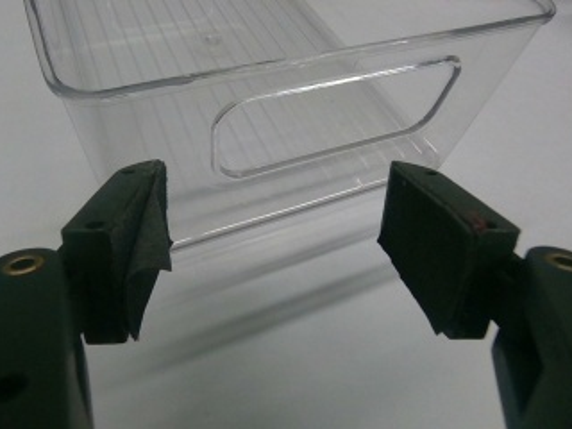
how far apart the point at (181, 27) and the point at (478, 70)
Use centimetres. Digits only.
17.4
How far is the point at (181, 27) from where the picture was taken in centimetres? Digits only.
23.4
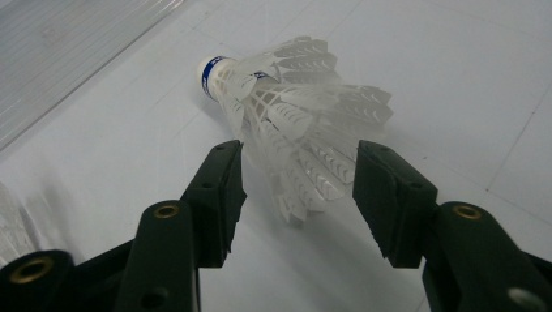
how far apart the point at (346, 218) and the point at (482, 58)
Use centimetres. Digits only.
12.5
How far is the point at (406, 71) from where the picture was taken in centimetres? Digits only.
16.7
